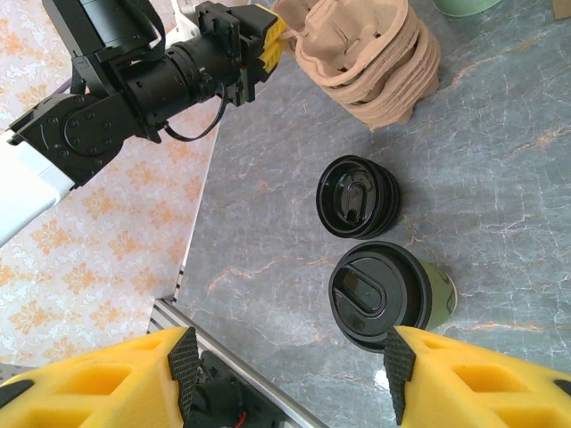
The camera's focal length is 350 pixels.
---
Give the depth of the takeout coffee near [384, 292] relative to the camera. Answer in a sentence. It's roughly 26.7 cm from the lens.
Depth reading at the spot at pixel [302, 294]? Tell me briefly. Roughly 47.7 cm.
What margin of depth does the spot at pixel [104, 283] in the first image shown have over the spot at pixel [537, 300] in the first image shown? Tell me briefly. 37.5 cm more distance.
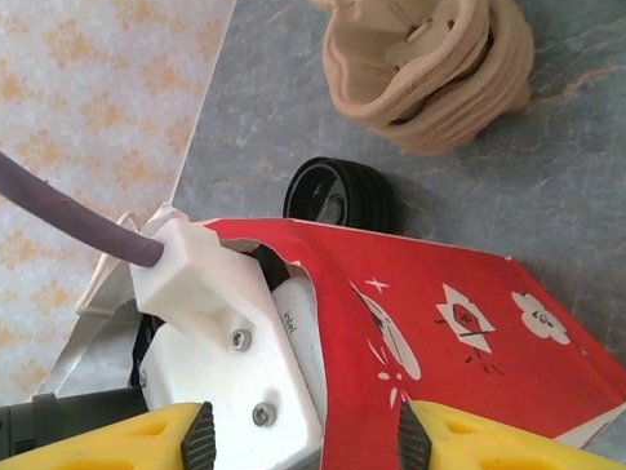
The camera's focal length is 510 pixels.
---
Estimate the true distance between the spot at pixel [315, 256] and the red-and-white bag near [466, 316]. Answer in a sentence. The distance is about 10.5 cm.
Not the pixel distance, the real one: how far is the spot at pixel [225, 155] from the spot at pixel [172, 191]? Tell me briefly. Approximately 20.9 cm.
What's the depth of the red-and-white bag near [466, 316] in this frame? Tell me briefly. Approximately 21.7 cm.
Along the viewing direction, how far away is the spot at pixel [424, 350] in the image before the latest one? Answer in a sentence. I'd say 7.4 cm.
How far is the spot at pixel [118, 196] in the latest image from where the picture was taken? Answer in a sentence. I'd estimate 73.4 cm.
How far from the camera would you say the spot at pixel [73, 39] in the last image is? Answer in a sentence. The camera is 61.1 cm from the spot at pixel [73, 39] in the last image.
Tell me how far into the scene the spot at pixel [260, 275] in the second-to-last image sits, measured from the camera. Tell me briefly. Roughly 54.0 cm.
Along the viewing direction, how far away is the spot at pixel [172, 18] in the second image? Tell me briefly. About 67.2 cm from the camera.
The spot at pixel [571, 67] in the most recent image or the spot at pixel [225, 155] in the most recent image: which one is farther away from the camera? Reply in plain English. Farther: the spot at pixel [225, 155] in the most recent image
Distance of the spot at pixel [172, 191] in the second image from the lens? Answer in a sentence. The spot at pixel [172, 191] in the second image sits about 78.4 cm away.
